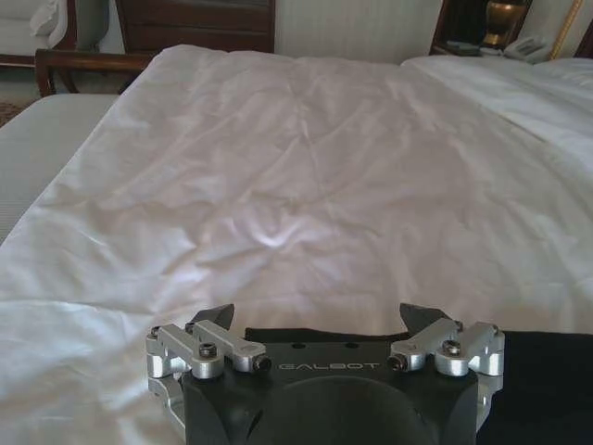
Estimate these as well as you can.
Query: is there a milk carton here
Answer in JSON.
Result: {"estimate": false}
Query: Please report the distance between the lens and pixel (367, 131). Use cm. Answer in JSON.
Result: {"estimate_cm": 93.3}
Query: Find the white duvet. Give the pixel, then the depth in cm. Answer in JSON.
Result: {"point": [306, 177], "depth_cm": 70.7}
Query: Along the viewing direction, how far away is pixel (41, 131) in cm? Answer in JSON.
Result: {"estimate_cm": 118.1}
